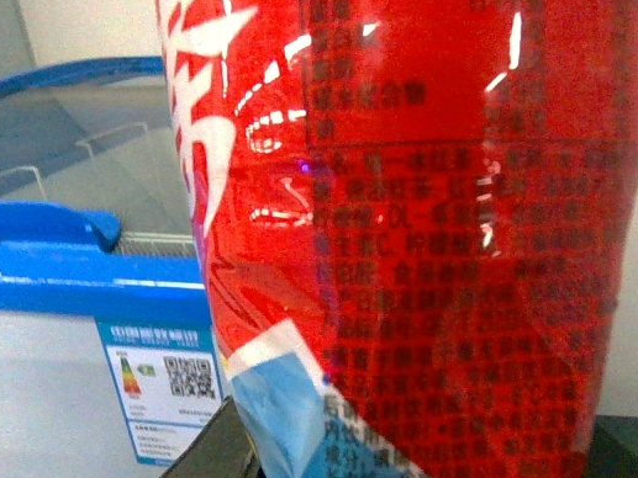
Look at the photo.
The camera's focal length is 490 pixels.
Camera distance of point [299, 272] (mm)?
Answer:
61 mm
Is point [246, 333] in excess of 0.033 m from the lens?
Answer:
Yes
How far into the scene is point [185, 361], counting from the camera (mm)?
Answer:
236 mm
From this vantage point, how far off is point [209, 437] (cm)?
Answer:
7.1 cm
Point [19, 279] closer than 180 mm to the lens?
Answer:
No
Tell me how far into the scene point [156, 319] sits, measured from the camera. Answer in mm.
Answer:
224 mm
